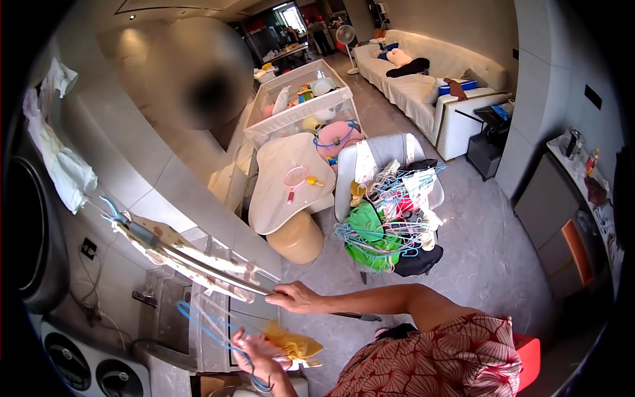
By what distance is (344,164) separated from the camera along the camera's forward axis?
40.57 inches

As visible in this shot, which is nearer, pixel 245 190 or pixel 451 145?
pixel 451 145

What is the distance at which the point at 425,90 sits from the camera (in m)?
1.632

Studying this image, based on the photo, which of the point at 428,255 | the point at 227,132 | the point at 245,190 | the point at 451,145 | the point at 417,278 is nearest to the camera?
the point at 428,255

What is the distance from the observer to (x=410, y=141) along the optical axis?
918mm

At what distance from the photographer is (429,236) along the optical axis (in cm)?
83.4

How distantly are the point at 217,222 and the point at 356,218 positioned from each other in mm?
826

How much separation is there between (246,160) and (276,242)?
1.144 metres

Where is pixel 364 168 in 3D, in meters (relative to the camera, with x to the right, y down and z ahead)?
(0.242, -0.155, 1.050)

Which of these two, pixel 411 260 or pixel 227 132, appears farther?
pixel 227 132

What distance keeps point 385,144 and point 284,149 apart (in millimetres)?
1178

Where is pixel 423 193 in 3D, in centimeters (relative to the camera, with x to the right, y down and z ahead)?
(50.5, -2.1, 88.9)

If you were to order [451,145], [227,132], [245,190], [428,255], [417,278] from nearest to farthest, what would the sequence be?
[428,255], [417,278], [451,145], [245,190], [227,132]

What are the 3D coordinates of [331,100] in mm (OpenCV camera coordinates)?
(133, -981, 1887)

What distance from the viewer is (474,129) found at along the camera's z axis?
131.0 centimetres

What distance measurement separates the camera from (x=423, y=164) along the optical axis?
862 mm

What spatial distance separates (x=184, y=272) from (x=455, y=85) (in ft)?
6.142

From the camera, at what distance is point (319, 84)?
225.3 cm

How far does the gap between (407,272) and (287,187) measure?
104.7 cm

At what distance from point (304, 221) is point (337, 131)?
2.468ft

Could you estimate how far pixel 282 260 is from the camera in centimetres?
162.2

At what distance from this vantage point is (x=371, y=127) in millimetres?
2233

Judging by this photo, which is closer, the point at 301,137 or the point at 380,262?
the point at 380,262
